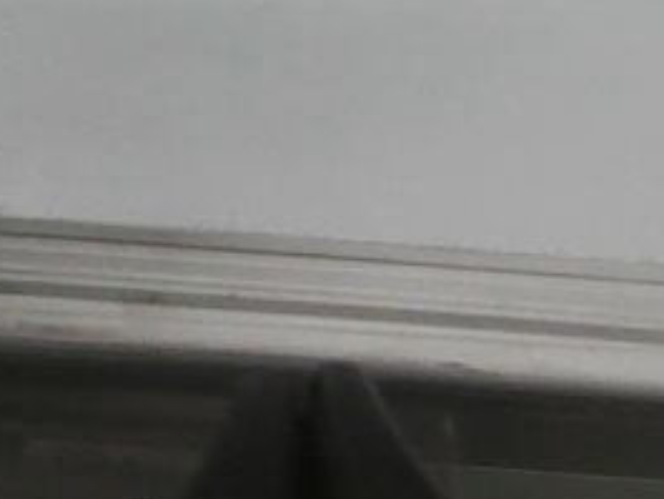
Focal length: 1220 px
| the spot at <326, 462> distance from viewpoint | 3.8 inches |
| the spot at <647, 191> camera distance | 8.0 inches |
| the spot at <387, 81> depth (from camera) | 7.9 inches |
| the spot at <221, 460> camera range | 3.8 inches |
